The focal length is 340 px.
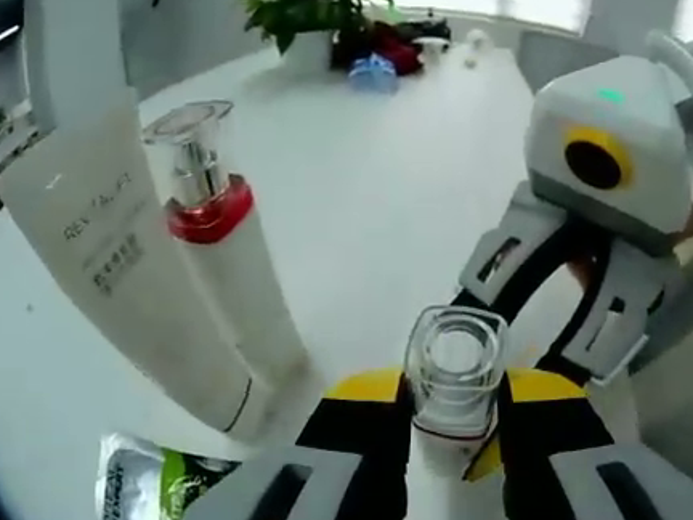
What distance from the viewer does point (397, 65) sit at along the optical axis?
0.74 m

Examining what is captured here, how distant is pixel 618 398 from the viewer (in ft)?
0.53

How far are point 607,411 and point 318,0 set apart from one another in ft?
2.83

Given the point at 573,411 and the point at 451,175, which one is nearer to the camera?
the point at 573,411

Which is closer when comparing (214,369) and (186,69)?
(214,369)

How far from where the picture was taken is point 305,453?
71 millimetres

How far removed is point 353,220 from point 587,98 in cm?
26.7

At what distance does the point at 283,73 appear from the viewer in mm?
877

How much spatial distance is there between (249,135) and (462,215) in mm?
383

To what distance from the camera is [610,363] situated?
9.8 cm

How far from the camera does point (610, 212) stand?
0.335ft

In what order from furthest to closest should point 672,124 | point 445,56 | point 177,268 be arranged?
point 445,56, point 177,268, point 672,124

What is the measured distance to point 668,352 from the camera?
15.6 cm

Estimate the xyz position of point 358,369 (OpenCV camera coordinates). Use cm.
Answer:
(0.5, 7.2, 21.8)

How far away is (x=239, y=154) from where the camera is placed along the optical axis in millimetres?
472

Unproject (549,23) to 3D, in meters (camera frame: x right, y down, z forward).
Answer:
(1.107, -1.410, 1.376)

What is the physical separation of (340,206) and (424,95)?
0.44 meters

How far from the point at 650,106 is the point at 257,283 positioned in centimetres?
17.8

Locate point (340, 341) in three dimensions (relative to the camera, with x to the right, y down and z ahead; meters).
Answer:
(-0.006, 0.056, 0.236)

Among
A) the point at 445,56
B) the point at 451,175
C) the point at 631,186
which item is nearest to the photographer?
the point at 631,186

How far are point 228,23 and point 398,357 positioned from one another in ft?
8.80

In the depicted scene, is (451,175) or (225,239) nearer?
(225,239)

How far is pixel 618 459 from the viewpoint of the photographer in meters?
0.04
